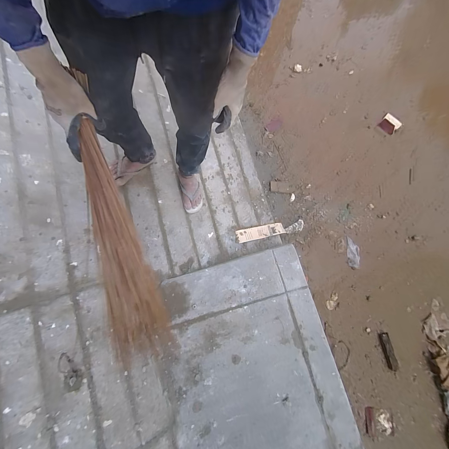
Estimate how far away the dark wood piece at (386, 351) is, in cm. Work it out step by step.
Endpoints: (381, 331), (395, 372)
True size ≈ 22.8 cm
Apparent size = sqrt((395 - 381)^2 + (372 - 331)^2) = 43 px
Focal length ≈ 220 px
Distance = focal length * true size / apparent size = 220 * 22.8 / 43 = 116.7 cm
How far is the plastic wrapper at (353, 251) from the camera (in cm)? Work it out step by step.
Endpoints: (350, 238), (353, 269)
True size ≈ 18.3 cm
Apparent size = sqrt((353 - 350)^2 + (269 - 238)^2) = 31 px
Distance = focal length * true size / apparent size = 220 * 18.3 / 31 = 129.9 cm
